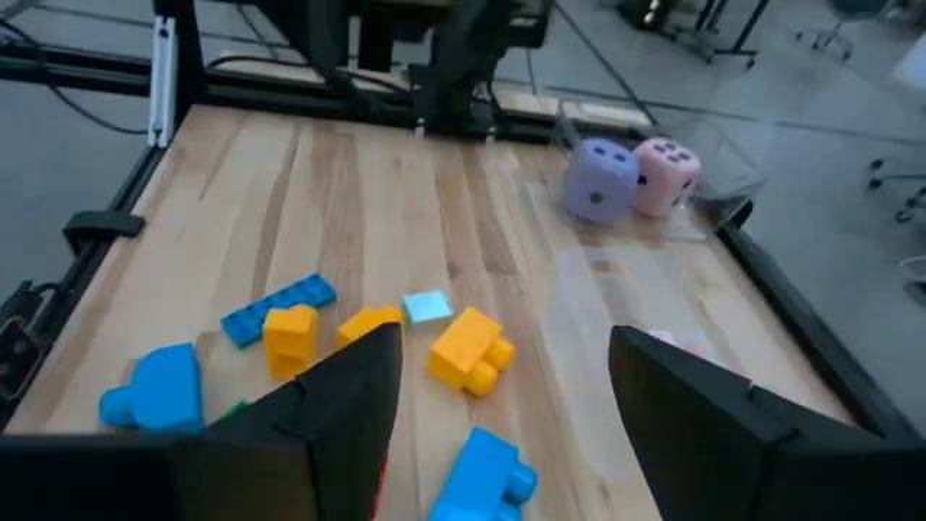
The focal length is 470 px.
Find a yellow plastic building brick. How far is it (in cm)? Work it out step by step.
Pixel: (470, 352)
Edges: (450, 383), (495, 321)
Size in the image = √((495 - 450)² + (383 - 321)²) = 77 px
Actual size ≈ 6.9 cm
Depth = focal length × actual size / size in the image = 470 × 6.9 / 77 = 42.1 cm
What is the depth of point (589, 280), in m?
0.542
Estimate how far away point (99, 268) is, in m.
0.413
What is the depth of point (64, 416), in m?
0.322
